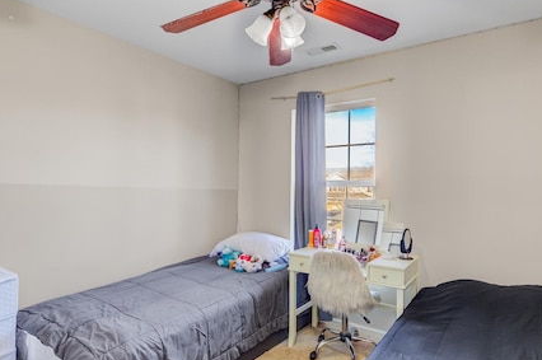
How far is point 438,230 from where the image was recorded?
2.66 meters

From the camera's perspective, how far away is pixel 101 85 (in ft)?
9.01

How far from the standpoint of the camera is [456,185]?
2599 mm

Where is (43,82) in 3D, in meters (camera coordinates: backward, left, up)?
(-2.44, 1.55, 0.67)

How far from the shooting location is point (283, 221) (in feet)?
11.7

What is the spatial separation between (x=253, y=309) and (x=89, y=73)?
2.17m

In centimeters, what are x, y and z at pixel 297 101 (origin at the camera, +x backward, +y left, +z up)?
(-331, -26, 75)

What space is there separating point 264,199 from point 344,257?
1.48 meters

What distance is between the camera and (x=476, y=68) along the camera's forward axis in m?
2.54

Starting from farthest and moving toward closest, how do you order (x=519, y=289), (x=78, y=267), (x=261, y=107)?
(x=261, y=107) > (x=78, y=267) > (x=519, y=289)

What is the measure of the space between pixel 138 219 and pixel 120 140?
673mm

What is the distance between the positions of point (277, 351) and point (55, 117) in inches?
94.9

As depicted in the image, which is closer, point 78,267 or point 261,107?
point 78,267

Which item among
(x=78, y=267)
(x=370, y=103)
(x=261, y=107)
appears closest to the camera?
(x=78, y=267)

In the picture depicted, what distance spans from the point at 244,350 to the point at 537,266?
2.11m

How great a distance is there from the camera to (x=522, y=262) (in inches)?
91.4

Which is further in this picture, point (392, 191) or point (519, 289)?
point (392, 191)

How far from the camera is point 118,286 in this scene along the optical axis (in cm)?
263

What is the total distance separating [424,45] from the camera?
2761 mm

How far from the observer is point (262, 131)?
377 centimetres

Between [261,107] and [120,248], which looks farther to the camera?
[261,107]

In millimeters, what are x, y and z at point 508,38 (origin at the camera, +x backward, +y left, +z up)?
(-2419, -1698, 1007)

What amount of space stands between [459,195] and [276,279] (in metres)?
1.60
